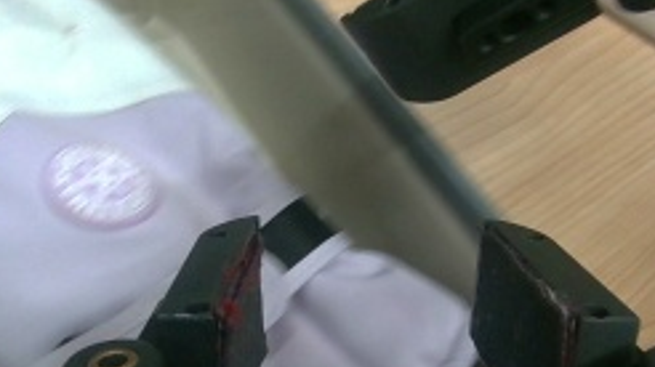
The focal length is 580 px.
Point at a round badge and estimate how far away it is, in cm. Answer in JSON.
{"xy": [99, 187], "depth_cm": 15.5}
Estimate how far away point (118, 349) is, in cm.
7.1
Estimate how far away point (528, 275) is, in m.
0.083
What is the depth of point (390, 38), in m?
0.102
